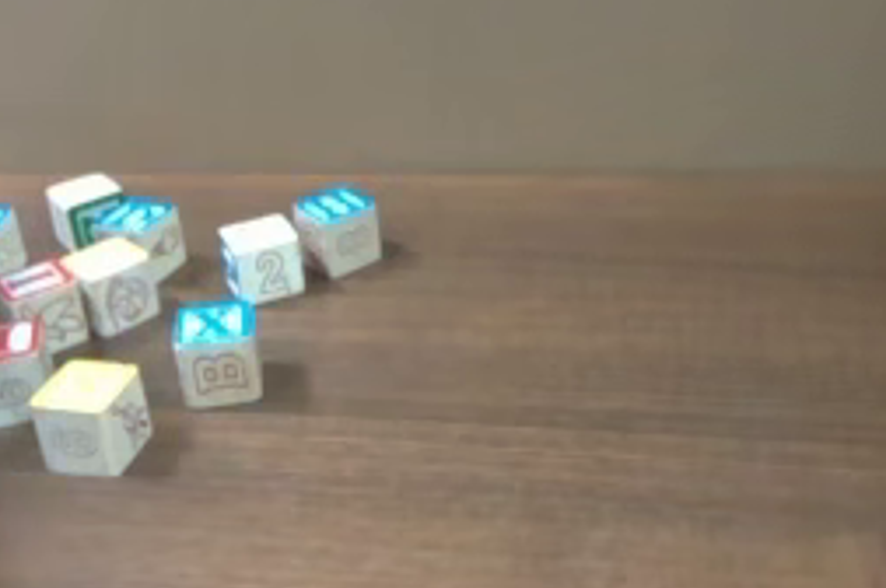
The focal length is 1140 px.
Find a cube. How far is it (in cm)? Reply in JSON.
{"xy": [89, 404], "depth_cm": 40.1}
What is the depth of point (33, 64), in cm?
64.5
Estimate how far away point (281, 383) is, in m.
0.453
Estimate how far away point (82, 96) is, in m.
0.650
